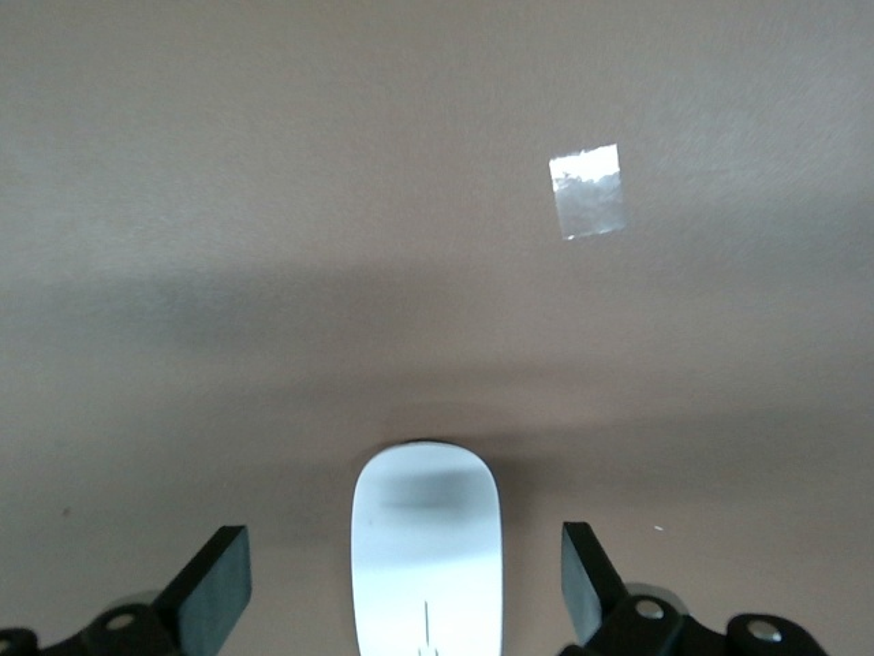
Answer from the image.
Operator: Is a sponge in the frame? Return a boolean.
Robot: false
